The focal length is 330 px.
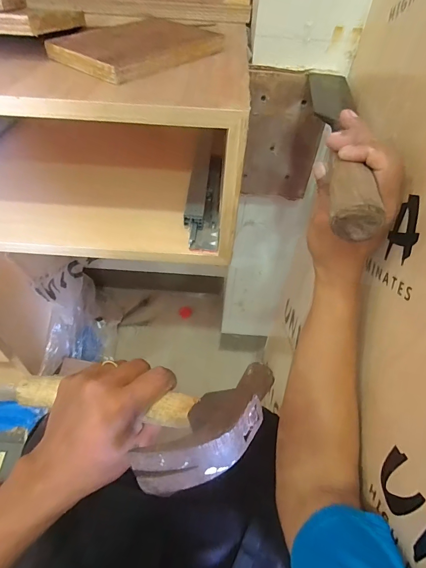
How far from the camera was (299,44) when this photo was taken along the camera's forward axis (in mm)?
453

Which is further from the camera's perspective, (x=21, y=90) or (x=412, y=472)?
(x=21, y=90)

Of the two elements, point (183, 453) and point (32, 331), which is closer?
point (183, 453)

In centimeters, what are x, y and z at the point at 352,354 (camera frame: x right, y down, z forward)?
(14.1, 7.1, 33.7)

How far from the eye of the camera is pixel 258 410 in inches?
10.00

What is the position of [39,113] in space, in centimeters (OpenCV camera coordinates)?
(-17.7, -17.3, 33.8)

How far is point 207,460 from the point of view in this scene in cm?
21.6

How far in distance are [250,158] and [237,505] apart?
566mm

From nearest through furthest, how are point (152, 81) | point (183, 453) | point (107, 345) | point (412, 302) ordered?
point (183, 453) → point (412, 302) → point (152, 81) → point (107, 345)

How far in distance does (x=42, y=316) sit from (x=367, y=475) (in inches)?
32.31

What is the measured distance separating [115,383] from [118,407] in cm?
2.1

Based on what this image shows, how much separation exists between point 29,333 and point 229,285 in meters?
0.517

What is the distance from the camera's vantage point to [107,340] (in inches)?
42.89

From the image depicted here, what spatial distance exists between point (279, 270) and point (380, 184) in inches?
19.60

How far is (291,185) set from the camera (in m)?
0.590

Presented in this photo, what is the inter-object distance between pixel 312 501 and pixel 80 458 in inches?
8.94

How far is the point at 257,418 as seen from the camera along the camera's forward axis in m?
0.252

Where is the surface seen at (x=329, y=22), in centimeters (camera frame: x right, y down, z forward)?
(15.0, -33.8, 43.0)

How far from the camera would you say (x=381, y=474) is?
1.024 ft

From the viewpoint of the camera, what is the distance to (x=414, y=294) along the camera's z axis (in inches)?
11.17

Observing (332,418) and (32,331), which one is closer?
(332,418)

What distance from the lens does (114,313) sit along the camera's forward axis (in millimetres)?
1231

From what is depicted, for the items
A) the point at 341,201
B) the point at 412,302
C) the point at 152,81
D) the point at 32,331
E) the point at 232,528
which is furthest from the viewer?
the point at 32,331
